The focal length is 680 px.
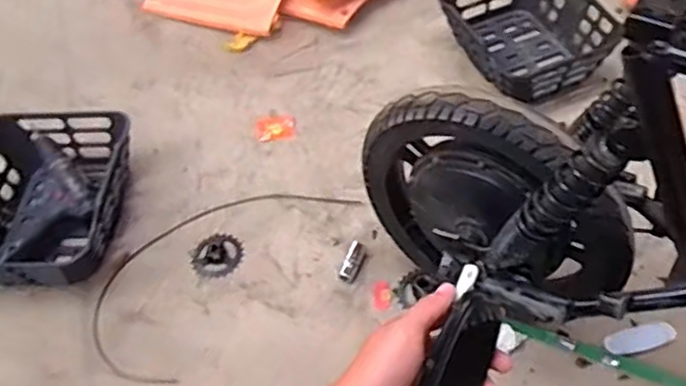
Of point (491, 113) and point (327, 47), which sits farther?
point (327, 47)

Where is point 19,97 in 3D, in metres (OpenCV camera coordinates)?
(-0.699, -0.207, 1.545)

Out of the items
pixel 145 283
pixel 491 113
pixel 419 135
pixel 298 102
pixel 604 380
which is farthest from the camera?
pixel 298 102

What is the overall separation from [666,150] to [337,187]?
0.75m

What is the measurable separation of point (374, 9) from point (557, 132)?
892 mm

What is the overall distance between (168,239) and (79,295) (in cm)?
16.6

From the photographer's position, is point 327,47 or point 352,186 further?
point 327,47

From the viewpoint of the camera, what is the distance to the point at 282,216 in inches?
47.67

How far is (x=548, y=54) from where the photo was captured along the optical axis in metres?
1.40

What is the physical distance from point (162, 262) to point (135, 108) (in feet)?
1.22

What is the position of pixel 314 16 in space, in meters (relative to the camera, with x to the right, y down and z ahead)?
(-0.059, -0.381, 1.483)

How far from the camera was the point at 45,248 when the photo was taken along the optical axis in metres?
1.19

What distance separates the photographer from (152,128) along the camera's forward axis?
4.447 ft

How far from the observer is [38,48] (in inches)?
63.79

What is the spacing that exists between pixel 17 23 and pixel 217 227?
934mm

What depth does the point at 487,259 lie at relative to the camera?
2.626 ft

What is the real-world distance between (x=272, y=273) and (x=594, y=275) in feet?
1.74

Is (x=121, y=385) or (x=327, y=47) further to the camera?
(x=327, y=47)

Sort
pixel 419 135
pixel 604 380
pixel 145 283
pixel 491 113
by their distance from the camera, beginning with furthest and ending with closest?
pixel 145 283 > pixel 604 380 > pixel 419 135 > pixel 491 113

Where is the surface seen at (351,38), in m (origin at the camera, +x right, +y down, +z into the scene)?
(0.020, -0.335, 1.485)

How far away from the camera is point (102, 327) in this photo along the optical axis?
3.651 feet

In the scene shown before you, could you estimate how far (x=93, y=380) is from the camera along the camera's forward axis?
105.8cm

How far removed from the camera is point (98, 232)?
112.7 centimetres
